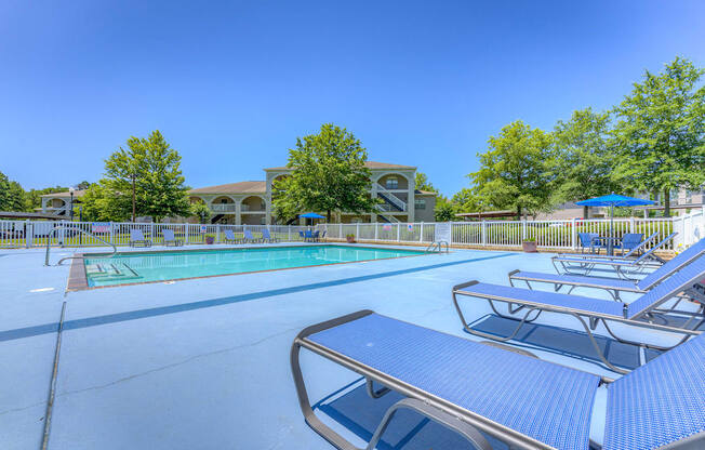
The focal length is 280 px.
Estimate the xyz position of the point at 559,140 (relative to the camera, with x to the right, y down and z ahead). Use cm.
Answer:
(1655, -678, 2253)

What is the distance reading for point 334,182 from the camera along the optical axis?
948 inches

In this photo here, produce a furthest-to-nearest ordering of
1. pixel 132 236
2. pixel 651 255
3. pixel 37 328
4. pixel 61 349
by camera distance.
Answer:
pixel 132 236 > pixel 651 255 > pixel 37 328 > pixel 61 349

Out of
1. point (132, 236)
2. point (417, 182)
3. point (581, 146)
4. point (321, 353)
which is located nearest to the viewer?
point (321, 353)

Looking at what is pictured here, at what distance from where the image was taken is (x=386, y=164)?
33969 millimetres

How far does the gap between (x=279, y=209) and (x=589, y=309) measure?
2978 cm

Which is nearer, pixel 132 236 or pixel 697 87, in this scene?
pixel 132 236

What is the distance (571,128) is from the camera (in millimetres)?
22188

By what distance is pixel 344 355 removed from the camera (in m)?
1.31

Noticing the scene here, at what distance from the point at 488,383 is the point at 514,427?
26 centimetres

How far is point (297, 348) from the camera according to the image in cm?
147

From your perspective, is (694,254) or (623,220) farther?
(623,220)

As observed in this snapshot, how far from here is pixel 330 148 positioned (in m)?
24.9

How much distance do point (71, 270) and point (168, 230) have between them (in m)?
9.39

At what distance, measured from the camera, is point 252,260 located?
10.8 meters

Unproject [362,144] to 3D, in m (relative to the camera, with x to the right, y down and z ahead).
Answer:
(0.95, -7.42, 25.95)

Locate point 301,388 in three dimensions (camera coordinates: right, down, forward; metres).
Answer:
(-0.26, 0.83, 1.42)

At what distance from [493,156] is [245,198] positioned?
1178 inches

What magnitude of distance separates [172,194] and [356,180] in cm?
1620

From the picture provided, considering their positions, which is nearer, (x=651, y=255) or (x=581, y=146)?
(x=651, y=255)

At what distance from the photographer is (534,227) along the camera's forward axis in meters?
12.0

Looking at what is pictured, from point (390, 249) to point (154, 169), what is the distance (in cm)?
2270

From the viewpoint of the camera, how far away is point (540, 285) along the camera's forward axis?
4.84 meters
